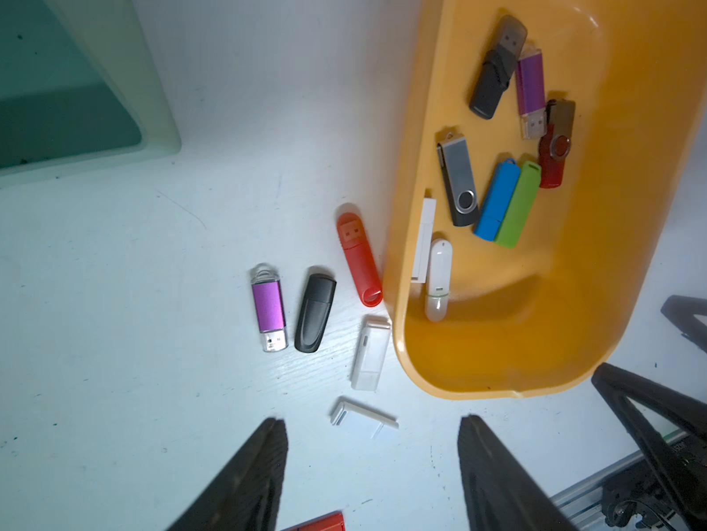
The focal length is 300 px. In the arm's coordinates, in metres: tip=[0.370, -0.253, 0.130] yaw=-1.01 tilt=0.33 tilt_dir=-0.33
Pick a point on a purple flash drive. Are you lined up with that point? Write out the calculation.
Purple flash drive: pixel (268, 314)
Where the gripper would land: (333, 298)
Error right in the picture: about -0.041 m
Error up in the picture: about -0.007 m
Picture right, in the arm's axes = (cos(yaw), sin(yaw)) = (cos(-1.01), sin(-1.01)) = (0.532, -0.847)
Picture up, in the arm's axes = (-sin(yaw), cos(yaw)) = (0.847, 0.532)
Move = error right * picture right + error up * picture up = -0.041 * (0.532, -0.847) + (-0.007) * (0.847, 0.532) = (-0.028, 0.031) m
Goal = tip + move = (0.370, -0.253) + (-0.028, 0.031) = (0.342, -0.222) m
Distance to move = sqrt((-0.028)^2 + 0.031^2) = 0.042 m
Lined up (within 0.02 m)? 0.042 >= 0.02, so no
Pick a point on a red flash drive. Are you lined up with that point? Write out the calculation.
Red flash drive: pixel (359, 255)
Where the gripper would land: (333, 298)
Error right in the picture: about 0.018 m
Error up in the picture: about 0.027 m
Picture right, in the arm's axes = (cos(yaw), sin(yaw)) = (cos(-1.01), sin(-1.01)) = (0.532, -0.847)
Picture up, in the arm's axes = (-sin(yaw), cos(yaw)) = (0.847, 0.532)
Move = error right * picture right + error up * picture up = 0.018 * (0.532, -0.847) + 0.027 * (0.847, 0.532) = (0.032, -0.001) m
Goal = tip + move = (0.370, -0.253) + (0.032, -0.001) = (0.402, -0.254) m
Distance to move = sqrt(0.032^2 + (-0.001)^2) = 0.032 m
Lined up (within 0.02 m)? 0.032 >= 0.02, so no
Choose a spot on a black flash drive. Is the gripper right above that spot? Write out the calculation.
Black flash drive: pixel (315, 312)
Where the gripper would land: (333, 298)
Error right in the picture: about -0.013 m
Error up in the picture: about -0.009 m
Picture right, in the arm's axes = (cos(yaw), sin(yaw)) = (cos(-1.01), sin(-1.01)) = (0.532, -0.847)
Picture up, in the arm's axes = (-sin(yaw), cos(yaw)) = (0.847, 0.532)
Move = error right * picture right + error up * picture up = -0.013 * (0.532, -0.847) + (-0.009) * (0.847, 0.532) = (-0.015, 0.006) m
Goal = tip + move = (0.370, -0.253) + (-0.015, 0.006) = (0.355, -0.247) m
Distance to move = sqrt((-0.015)^2 + 0.006^2) = 0.016 m
Lined up (within 0.02 m)? 0.016 < 0.02, so yes
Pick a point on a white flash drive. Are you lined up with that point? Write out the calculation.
White flash drive: pixel (370, 353)
Where the gripper would land: (333, 298)
Error right in the picture: about 0.026 m
Error up in the picture: about -0.045 m
Picture right, in the arm's axes = (cos(yaw), sin(yaw)) = (cos(-1.01), sin(-1.01)) = (0.532, -0.847)
Picture up, in the arm's axes = (-sin(yaw), cos(yaw)) = (0.847, 0.532)
Move = error right * picture right + error up * picture up = 0.026 * (0.532, -0.847) + (-0.045) * (0.847, 0.532) = (-0.024, -0.046) m
Goal = tip + move = (0.370, -0.253) + (-0.024, -0.046) = (0.346, -0.299) m
Distance to move = sqrt((-0.024)^2 + (-0.046)^2) = 0.052 m
Lined up (within 0.02 m)? 0.052 >= 0.02, so no
